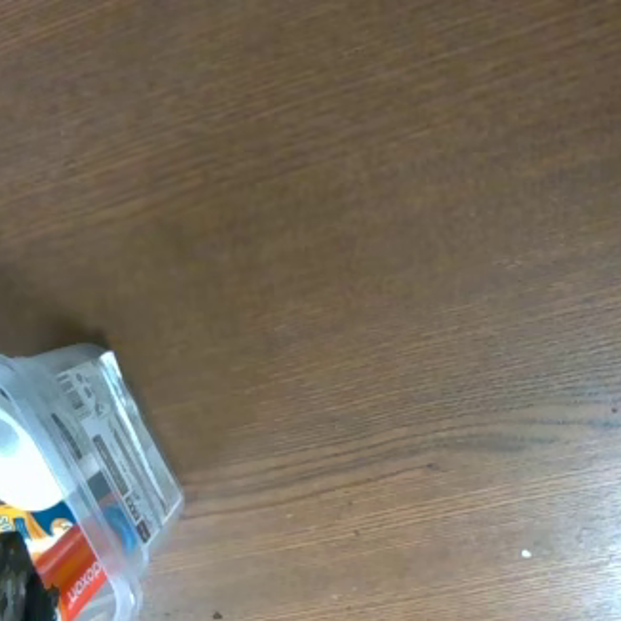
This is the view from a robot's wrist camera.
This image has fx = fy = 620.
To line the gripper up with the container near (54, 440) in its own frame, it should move 0.114 metres left and 0.072 metres down.
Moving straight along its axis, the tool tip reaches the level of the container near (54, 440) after 0.141 metres.
